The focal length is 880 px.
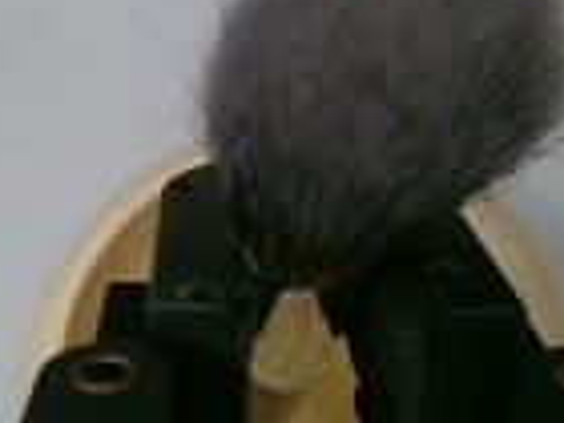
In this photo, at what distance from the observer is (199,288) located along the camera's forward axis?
7.9 cm

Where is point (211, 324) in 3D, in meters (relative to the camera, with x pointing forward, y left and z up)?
(0.075, 0.006, -0.010)

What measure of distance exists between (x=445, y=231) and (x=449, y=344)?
0.052 ft

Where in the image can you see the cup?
(90, 271)

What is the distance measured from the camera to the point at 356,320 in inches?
3.76

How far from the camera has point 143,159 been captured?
288 mm

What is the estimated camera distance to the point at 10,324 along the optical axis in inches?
10.65

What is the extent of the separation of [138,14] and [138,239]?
0.164 meters

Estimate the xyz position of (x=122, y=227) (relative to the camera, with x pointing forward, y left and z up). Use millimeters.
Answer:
(167, 31, -3)

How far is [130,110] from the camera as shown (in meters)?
0.297

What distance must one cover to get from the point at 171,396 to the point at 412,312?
0.024 meters

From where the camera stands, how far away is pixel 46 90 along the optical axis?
306mm

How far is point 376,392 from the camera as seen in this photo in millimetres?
89

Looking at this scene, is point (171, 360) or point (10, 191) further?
point (10, 191)

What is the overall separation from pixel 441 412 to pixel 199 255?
26 mm

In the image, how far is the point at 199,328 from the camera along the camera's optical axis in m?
0.075
